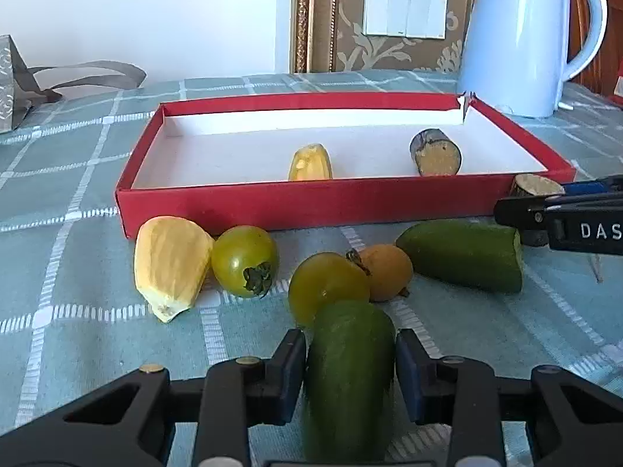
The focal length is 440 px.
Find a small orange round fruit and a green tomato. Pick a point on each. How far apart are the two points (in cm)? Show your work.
Small orange round fruit: at (385, 273), depth ≈ 20.9 cm
Green tomato: at (245, 261), depth ≈ 19.6 cm
Offset across the image ≈ 6.4 cm
Depth offset = 20.9 - 19.6 = 1.3 cm
Total distance = √(offset across the image² + depth offset²) = √(6.4² + 1.3²) = 6.5 cm
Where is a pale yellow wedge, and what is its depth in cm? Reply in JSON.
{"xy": [171, 264], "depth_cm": 18.5}
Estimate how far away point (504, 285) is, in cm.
21.5
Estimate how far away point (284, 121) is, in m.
0.409
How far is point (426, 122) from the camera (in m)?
0.445
